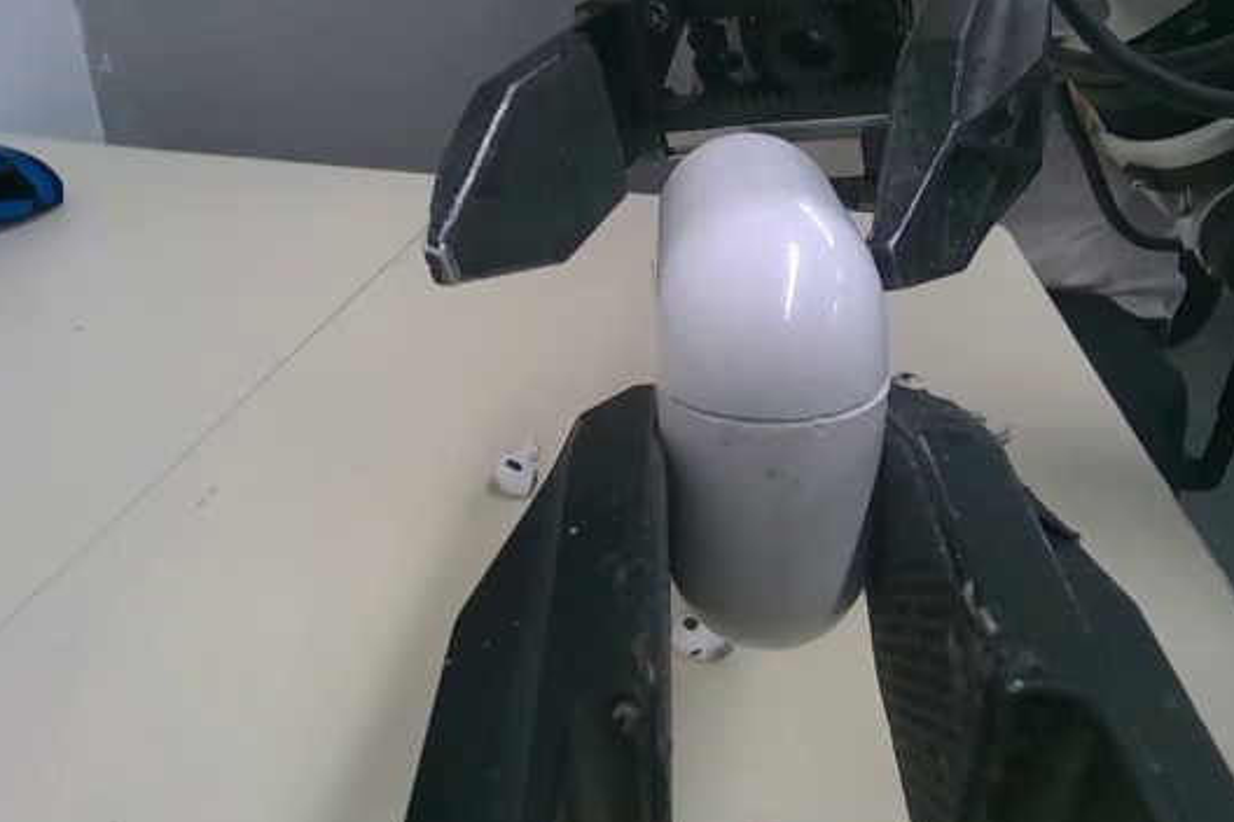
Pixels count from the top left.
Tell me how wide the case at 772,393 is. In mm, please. About 20 mm.
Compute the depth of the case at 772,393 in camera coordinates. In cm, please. About 7.3 cm.
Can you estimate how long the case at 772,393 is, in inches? About 1.9 in.
